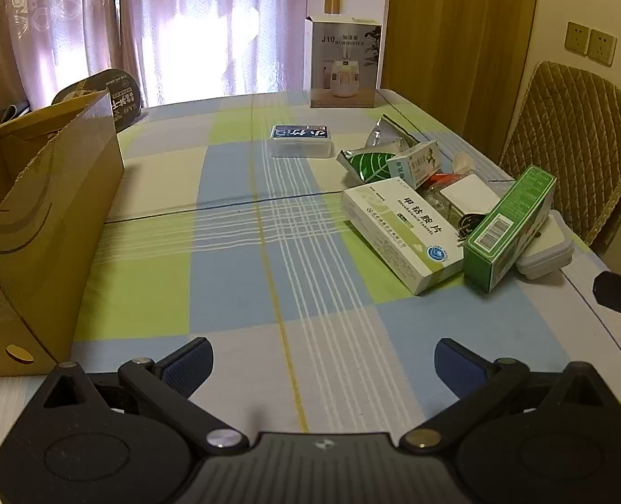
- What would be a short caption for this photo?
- Small boxes on a checked tablecloth
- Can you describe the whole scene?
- A black two-fingered gripper reaches over a table covered with a blue, green and white checked cloth. A group of small cartons and packets lies on the right, and an open cardboard box stands on the left. Behind the table are a bright curtained window and a wooden panel.
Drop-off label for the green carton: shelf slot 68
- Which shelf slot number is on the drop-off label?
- The label gives shelf slot 68.
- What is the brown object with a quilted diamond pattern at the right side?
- It is a padded chair.
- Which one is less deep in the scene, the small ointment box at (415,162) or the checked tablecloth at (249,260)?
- the checked tablecloth
